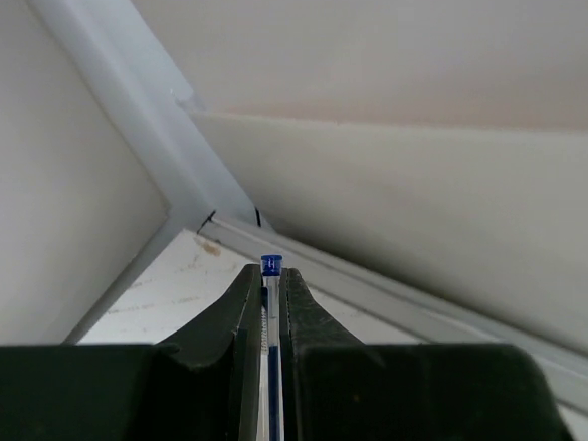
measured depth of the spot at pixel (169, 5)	313 mm
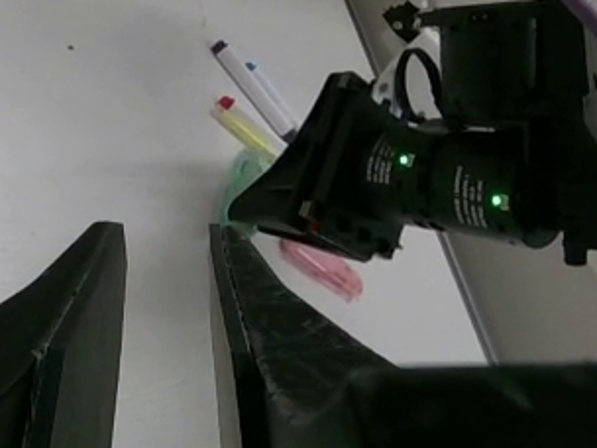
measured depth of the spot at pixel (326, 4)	802 mm
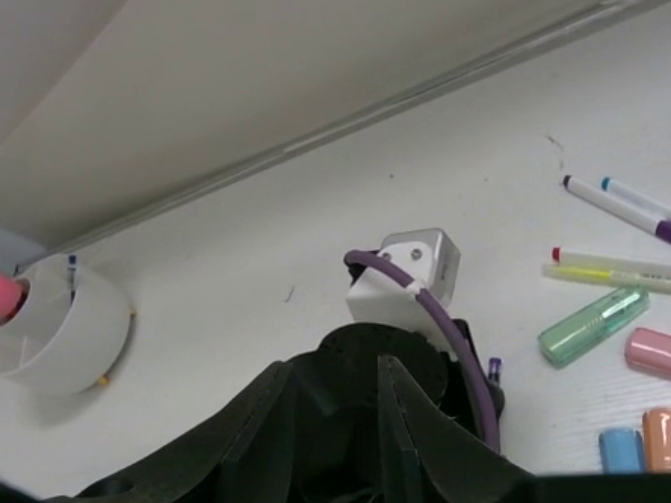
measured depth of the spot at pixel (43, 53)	676 mm
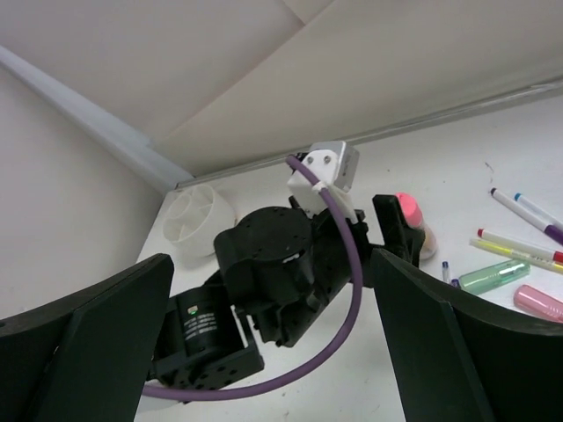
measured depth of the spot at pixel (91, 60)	753 mm
